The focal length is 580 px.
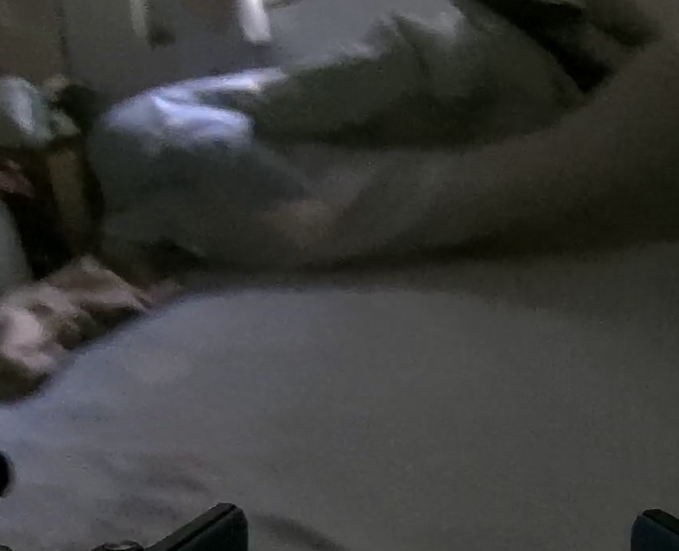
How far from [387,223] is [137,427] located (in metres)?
0.446

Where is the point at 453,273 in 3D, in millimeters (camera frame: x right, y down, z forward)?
(154, -3, 799)

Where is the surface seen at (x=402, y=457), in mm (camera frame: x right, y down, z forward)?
(49, 145, 457)

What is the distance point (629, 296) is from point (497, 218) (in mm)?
227

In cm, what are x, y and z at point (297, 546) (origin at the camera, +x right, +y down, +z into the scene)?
(-3.4, 18.8, 38.5)

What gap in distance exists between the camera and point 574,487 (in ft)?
1.251

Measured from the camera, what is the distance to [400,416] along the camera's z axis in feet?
1.679

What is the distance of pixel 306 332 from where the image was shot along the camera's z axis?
2.368 feet

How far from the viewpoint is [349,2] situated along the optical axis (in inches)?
55.29

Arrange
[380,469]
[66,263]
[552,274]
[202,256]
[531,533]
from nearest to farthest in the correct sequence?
[531,533] < [380,469] < [552,274] < [202,256] < [66,263]

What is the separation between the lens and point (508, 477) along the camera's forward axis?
0.406 m

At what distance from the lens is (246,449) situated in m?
0.514

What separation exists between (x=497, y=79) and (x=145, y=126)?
0.688 meters

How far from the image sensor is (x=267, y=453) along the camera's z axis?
50.0cm

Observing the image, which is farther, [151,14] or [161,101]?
[151,14]

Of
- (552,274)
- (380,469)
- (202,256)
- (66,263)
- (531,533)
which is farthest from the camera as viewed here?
(66,263)

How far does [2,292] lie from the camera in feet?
4.387

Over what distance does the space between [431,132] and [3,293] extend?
1.116m

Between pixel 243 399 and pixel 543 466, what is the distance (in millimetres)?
321

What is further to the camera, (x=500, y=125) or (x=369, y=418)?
(x=500, y=125)

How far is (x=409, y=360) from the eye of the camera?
0.608m

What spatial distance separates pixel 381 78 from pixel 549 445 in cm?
67.2

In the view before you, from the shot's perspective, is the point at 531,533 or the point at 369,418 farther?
the point at 369,418
